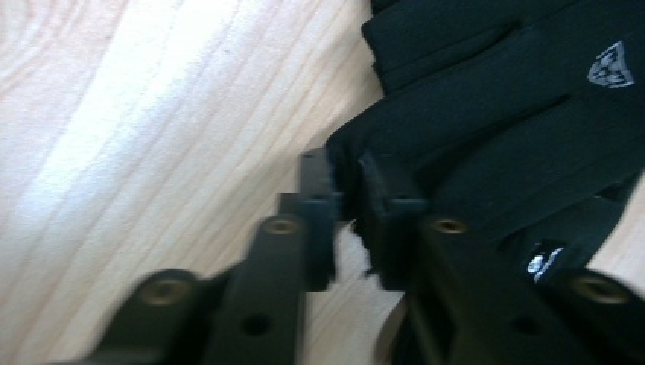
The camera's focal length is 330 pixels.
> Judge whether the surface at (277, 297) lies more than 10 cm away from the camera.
no
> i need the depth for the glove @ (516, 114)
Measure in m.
about 0.094 m
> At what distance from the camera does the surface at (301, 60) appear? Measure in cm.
about 11.5 cm
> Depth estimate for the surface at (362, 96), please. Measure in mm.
about 118 mm
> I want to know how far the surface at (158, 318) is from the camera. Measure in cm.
about 5.2 cm
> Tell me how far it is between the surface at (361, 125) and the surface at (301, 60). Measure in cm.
about 3.9 cm
